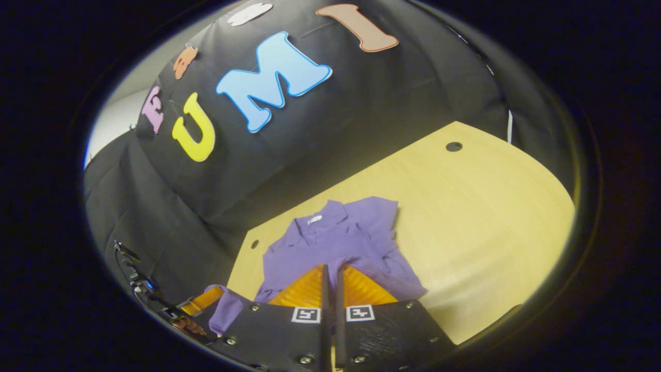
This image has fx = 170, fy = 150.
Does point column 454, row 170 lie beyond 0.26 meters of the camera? yes
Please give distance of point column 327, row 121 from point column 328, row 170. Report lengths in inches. 7.7 inches
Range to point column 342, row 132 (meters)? 0.486 meters
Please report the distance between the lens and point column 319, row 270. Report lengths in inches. 4.9 inches
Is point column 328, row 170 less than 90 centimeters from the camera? yes
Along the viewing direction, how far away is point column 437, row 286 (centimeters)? 18.0 centimeters
